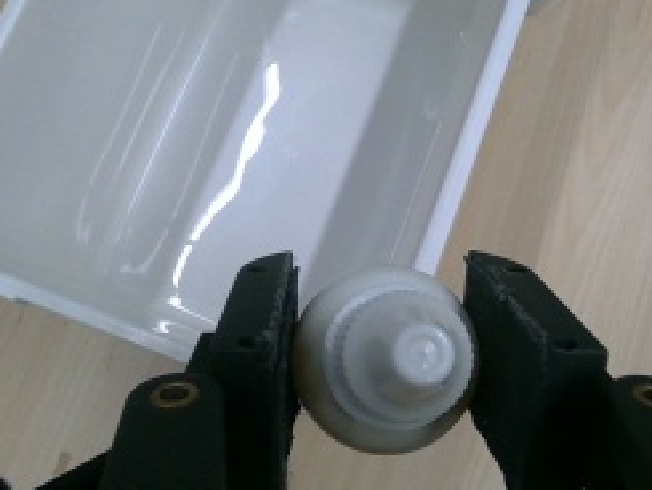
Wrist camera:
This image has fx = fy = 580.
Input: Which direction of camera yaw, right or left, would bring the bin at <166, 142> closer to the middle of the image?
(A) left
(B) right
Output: A
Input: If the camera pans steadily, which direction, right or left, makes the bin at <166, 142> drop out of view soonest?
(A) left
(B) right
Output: B
